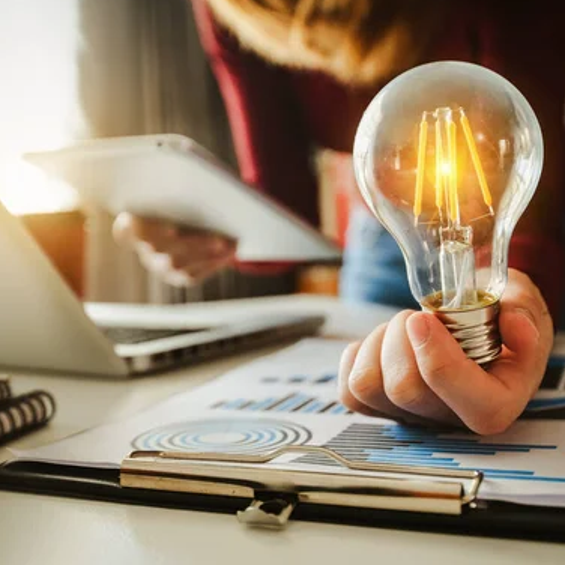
Question: Which is the more faraway one, the white tablet @ [185, 193] or the metal clipboard clip @ [301, 484]? Format: JSON
Answer: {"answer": "white tablet"}

Question: Is the clipboard @ [373, 495] nearer than 59 cm to the camera or not? Format: JSON
Answer: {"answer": true}

Question: What is the distance between the camera and the spot at [418, 11]? Report lengths in centimetres. No need to be exact. Format: JSON
Answer: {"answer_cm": 73}

Question: If I drew a straight line from the white tablet @ [185, 193] to the clipboard @ [373, 495], how long would it be? Report lengths in centimetres. No need to be exact. Format: JSON
Answer: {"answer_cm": 43}

Question: Between the spot at [217, 238] and the metal clipboard clip @ [301, 484], how far is it? Report lengths in centimetres. No need to be exact. Format: JSON
Answer: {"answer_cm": 55}

Question: The spot at [217, 238] — depth? Report lengths in centimetres. No need to be exact. Format: JSON
Answer: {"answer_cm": 89}

Question: So how far away from us is the spot at [410, 223] in this picture? Report lengths in centimetres. No need to be exact. Format: JSON
Answer: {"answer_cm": 43}

Question: What's the distance to the spot at [466, 42] from the camera position? Report lengths in centimetres. No need to be exact. Format: JSON
Answer: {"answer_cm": 76}

